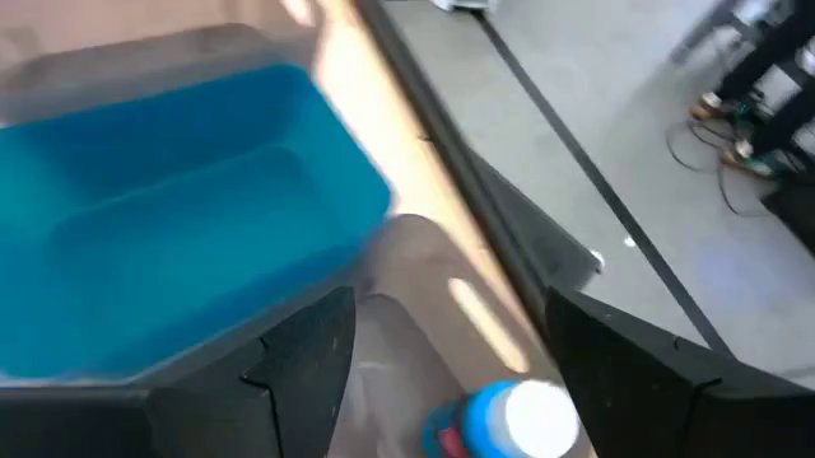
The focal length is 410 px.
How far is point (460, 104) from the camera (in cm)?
163.3
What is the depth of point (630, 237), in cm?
151.2
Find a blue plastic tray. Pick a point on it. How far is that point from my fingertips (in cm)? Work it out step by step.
Where the fingertips would meet: pixel (449, 302), depth ≈ 10.9 cm
Blue plastic tray: pixel (194, 196), depth ≈ 27.3 cm
Ahead = object depth - fingertip depth = 27.3 - 10.9 = 16.4 cm
Right of the fingertips ≈ -15.3 cm
Down from the fingertips ≈ -4.2 cm
Straight-line distance = √(ahead² + right² + down²) = √(16.4² + (-15.3)² + (-4.2)²) = 22.8 cm
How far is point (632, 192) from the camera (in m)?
1.628
